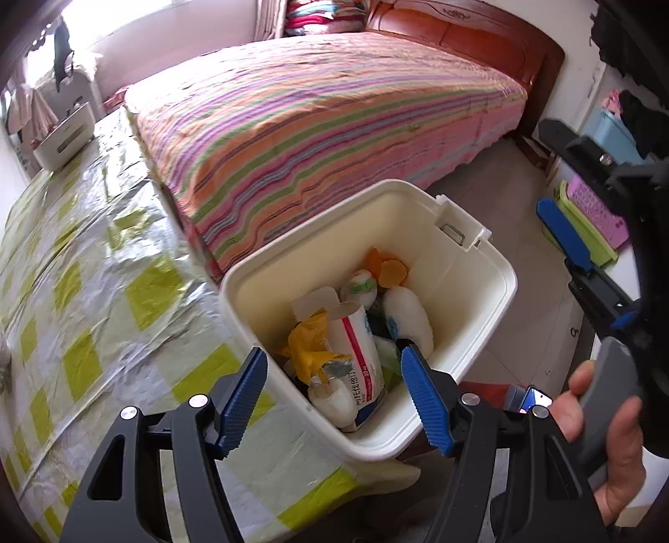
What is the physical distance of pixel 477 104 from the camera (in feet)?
2.07

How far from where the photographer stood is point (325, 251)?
0.23 metres

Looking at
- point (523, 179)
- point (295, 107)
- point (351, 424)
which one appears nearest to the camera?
point (351, 424)

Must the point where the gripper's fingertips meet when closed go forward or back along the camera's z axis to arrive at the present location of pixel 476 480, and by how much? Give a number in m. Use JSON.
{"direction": "back", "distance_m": 0.091}

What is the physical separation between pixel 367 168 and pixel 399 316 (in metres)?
0.34

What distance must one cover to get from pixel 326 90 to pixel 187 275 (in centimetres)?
42.6

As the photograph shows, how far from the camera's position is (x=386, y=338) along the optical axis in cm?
30.4

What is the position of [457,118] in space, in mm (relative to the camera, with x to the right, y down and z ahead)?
(384, -514, 611)

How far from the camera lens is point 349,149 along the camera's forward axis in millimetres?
423

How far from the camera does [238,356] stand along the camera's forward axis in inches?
6.20

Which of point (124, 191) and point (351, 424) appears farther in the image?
point (124, 191)

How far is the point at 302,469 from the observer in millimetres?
124

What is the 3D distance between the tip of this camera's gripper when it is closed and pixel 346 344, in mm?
113

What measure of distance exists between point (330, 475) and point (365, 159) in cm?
50.6

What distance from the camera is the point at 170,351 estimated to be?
0.15m

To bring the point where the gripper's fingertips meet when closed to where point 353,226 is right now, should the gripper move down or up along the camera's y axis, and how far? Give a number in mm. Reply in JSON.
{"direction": "up", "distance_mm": 89}

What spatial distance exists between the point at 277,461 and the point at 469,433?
0.12m

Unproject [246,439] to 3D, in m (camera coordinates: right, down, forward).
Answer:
(-0.054, 0.097, 0.131)

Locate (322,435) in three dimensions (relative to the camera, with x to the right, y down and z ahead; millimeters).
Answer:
(-7, 87, 128)

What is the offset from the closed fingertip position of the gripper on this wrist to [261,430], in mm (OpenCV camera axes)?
(-45, 55, 4)

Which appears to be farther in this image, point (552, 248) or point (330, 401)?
point (552, 248)

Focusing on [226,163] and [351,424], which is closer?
[351,424]

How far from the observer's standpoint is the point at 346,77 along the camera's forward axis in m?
0.45

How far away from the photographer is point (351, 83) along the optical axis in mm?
424

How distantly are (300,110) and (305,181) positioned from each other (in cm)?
12.0

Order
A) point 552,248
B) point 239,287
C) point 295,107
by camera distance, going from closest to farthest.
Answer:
point 239,287, point 295,107, point 552,248

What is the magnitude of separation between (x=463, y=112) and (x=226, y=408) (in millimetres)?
915
